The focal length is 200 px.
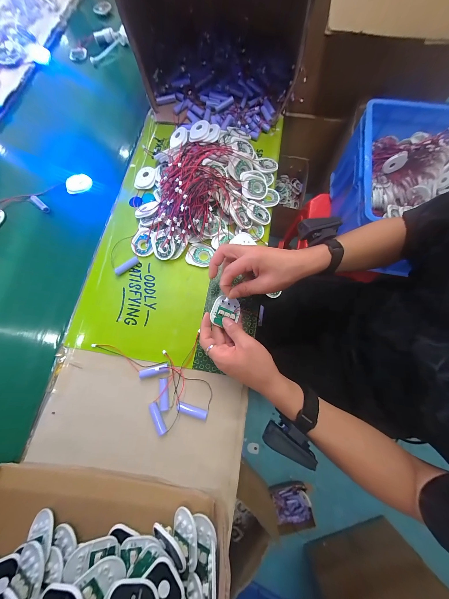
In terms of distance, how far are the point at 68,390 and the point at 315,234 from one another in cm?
49.2

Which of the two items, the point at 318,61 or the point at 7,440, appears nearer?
the point at 7,440

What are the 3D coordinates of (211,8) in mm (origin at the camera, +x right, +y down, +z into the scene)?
(-31, -683, 471)

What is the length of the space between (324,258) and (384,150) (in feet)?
1.903

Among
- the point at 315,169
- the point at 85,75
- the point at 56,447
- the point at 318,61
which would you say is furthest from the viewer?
the point at 315,169

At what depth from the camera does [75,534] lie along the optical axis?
0.896 feet

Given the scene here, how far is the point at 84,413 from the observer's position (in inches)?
13.22

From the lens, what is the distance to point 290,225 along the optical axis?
1032 mm

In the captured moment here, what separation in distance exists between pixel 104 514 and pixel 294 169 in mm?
1508

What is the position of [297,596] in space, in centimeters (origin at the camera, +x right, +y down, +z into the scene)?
(31.8, 129.8, 87.5)

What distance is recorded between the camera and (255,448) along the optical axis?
96.4cm

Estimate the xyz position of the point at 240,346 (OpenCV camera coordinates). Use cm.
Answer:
(2.3, 6.8, 28.7)

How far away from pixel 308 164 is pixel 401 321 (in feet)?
3.783

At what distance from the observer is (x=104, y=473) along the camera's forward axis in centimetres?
31.0

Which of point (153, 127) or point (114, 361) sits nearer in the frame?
point (114, 361)

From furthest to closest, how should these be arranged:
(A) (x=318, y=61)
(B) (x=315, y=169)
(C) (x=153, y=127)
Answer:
(B) (x=315, y=169), (A) (x=318, y=61), (C) (x=153, y=127)

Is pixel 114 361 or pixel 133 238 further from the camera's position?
pixel 133 238

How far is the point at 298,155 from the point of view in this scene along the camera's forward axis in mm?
1097

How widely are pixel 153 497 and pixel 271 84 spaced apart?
2.973ft

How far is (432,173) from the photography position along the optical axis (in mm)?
582

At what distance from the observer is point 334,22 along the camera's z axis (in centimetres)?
68.5

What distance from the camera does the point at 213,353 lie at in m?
0.298
